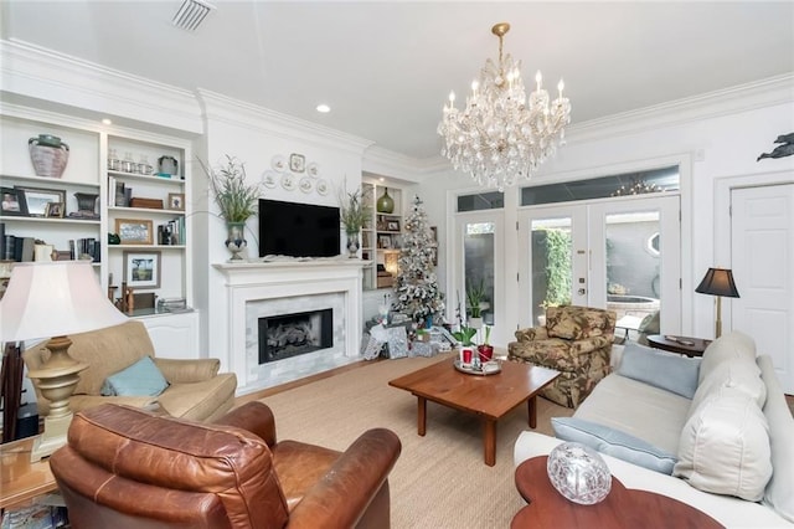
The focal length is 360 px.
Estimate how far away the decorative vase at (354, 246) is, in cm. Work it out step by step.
Endpoints: (353, 232), (353, 258)
Actual size ~ 35.2 cm
Size in pixels = 258 - 232 = 26 px
Depth = focal length * actual size / size in pixels = 360 * 35.2 / 26 = 487.4 cm
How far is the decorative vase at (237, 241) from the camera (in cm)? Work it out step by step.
Endpoints: (235, 222), (235, 260)
Actual size ~ 38.2 cm
Size in pixels = 260 - 222 = 38 px
Depth = focal length * actual size / size in pixels = 360 * 38.2 / 38 = 361.9 cm
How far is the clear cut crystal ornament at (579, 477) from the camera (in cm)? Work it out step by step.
Endpoints: (546, 474), (611, 474)
Actual size ~ 20.6 cm
Size in pixels = 611 - 546 = 65 px
Depth = focal length * actual size / size in pixels = 360 * 20.6 / 65 = 114.1 cm
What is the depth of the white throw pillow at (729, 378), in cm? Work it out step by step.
Endpoints: (694, 394), (766, 394)
Actual size ~ 32.8 cm
Size in pixels = 766 - 694 = 72 px
Depth = focal length * actual size / size in pixels = 360 * 32.8 / 72 = 164.0 cm
